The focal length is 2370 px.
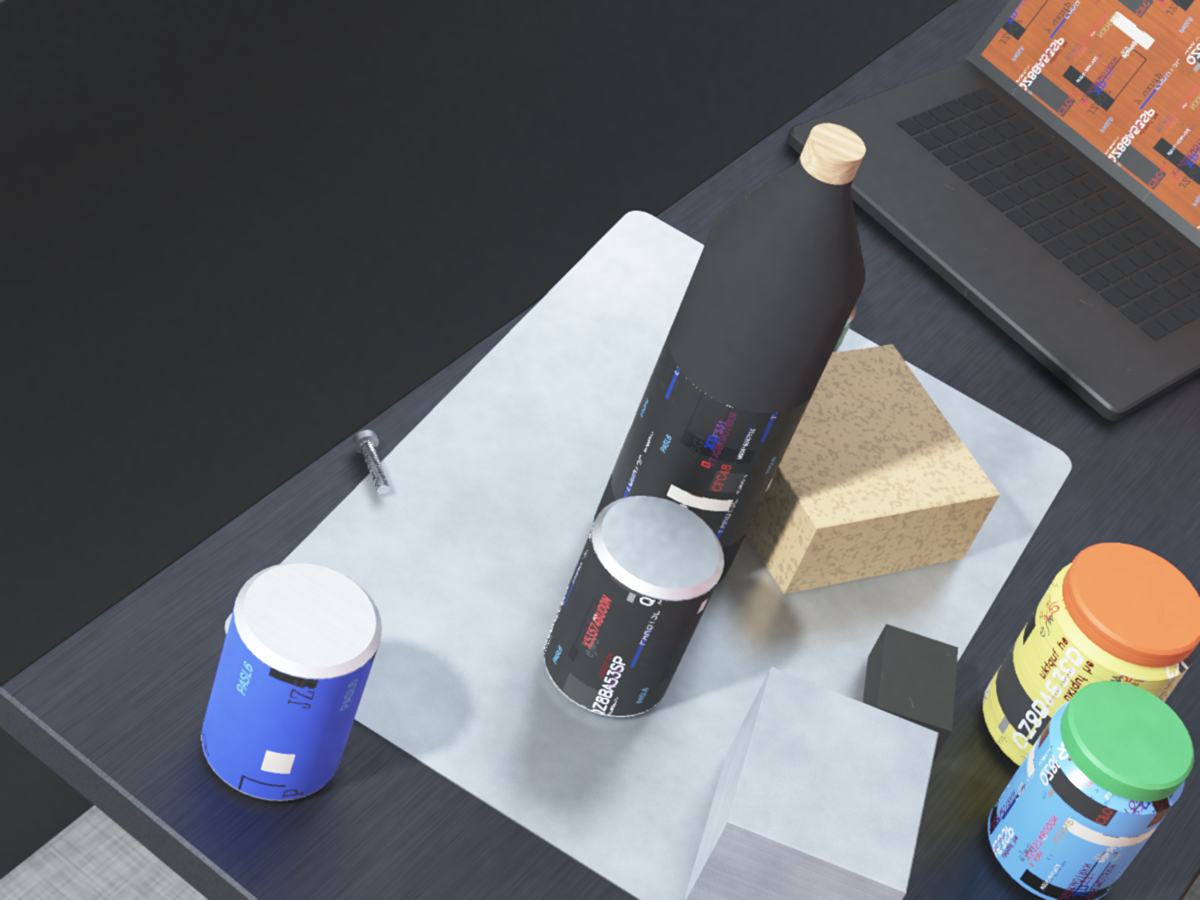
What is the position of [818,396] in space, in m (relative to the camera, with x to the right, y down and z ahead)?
(0.136, -0.033, 1.471)

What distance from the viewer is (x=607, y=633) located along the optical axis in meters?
1.28

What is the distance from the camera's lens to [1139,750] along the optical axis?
49.68 inches

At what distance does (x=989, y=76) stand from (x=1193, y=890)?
0.95 metres

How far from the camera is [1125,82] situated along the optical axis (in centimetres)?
182.6

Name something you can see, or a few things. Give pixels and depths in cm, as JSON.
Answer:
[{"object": "bolt", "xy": [367, 448], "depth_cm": 140.3}, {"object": "bottle", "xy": [749, 343], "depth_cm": 126.6}]

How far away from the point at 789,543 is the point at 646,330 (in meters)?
0.22

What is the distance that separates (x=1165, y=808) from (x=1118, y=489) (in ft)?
1.20

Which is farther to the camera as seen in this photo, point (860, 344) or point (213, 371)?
point (213, 371)

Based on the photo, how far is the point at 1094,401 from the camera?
64.40 inches

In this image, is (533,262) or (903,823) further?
(533,262)

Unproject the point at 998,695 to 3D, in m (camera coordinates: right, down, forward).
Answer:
(0.233, 0.143, 1.383)

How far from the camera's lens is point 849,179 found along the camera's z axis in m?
1.23

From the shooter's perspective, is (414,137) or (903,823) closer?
(903,823)

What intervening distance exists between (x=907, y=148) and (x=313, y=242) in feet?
1.48

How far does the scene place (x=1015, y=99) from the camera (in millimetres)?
1869

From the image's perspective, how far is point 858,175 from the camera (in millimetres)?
1737

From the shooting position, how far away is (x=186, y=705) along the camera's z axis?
1250mm
